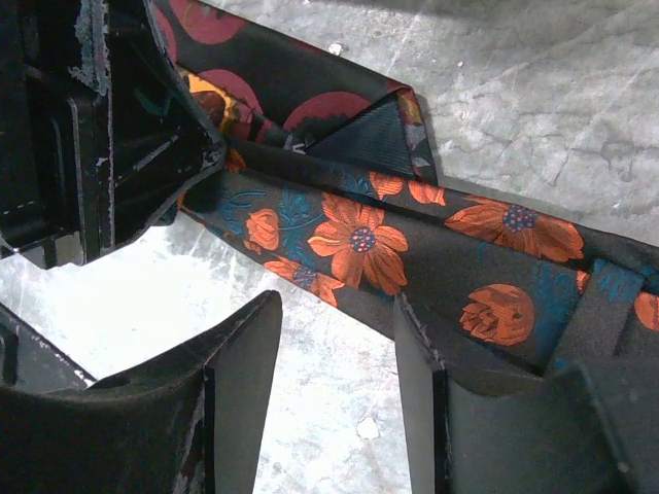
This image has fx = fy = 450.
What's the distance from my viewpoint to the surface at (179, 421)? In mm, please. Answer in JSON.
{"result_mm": 67}
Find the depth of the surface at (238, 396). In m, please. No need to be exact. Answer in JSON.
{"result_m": 0.10}
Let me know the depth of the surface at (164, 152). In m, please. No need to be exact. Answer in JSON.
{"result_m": 0.16}
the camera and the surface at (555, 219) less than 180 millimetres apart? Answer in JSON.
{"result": true}
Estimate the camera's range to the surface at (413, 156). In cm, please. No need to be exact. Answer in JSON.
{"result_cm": 16}
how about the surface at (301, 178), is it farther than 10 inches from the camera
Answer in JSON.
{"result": false}
